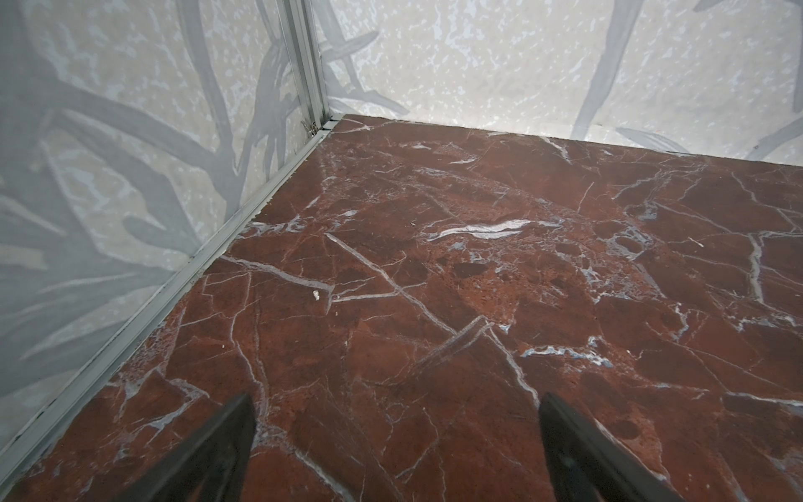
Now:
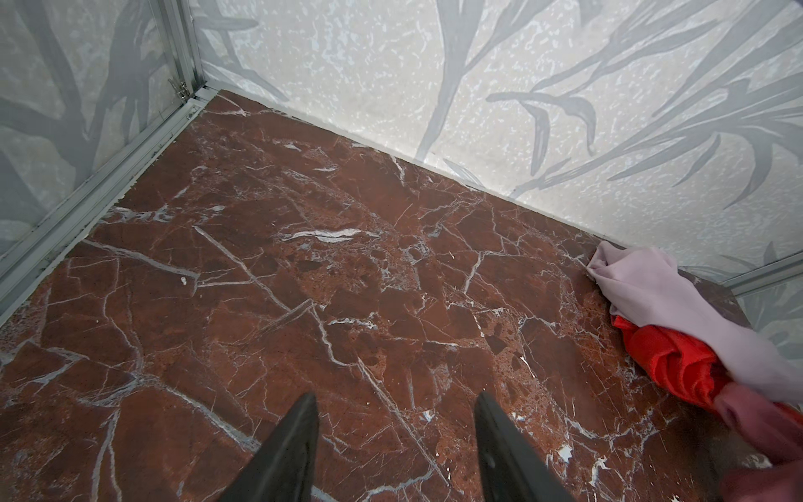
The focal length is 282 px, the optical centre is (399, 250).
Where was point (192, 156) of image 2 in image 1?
[322, 169]
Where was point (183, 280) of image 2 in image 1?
[316, 294]
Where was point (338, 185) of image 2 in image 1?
[483, 174]
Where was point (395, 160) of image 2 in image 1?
[549, 139]
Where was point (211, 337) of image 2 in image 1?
[352, 372]
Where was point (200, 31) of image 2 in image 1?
[326, 65]
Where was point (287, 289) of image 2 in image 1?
[446, 302]
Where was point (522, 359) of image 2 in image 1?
out of view
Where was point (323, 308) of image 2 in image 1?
[505, 329]
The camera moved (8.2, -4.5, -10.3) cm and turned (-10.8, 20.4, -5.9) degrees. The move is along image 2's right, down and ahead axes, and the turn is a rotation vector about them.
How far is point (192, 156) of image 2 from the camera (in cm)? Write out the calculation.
Same point in image 1: (322, 169)
Lens distortion: small
With the camera's turn undone = (322, 169) rotated by (10.8, -20.4, 5.9) degrees = (198, 68)
Disparity in y = 68 - 156 = -88 px
Pixels from centre = 68 - 250 = -182 px
Depth = (focal length * move down - pixels from centre * move ahead) / disparity = (282 * (-4.5) - (-182) * (-10.3)) / (-88) = (-1269 - 1874.6) / (-88) = -3143.6 / (-88) = 35.7 cm
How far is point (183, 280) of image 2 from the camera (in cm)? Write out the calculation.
Same point in image 1: (316, 294)
Lens distortion: small
With the camera's turn undone = (316, 294) rotated by (10.8, -20.4, 5.9) degrees = (187, 227)
Disparity in y = 227 - 280 = -53 px
Pixels from centre = 227 - 250 = -23 px
Depth = (focal length * move down - pixels from centre * move ahead) / disparity = (282 * (-4.5) - (-23) * (-10.3)) / (-53) = (-1269 - 236.9) / (-53) = -1505.9 / (-53) = 28.4 cm
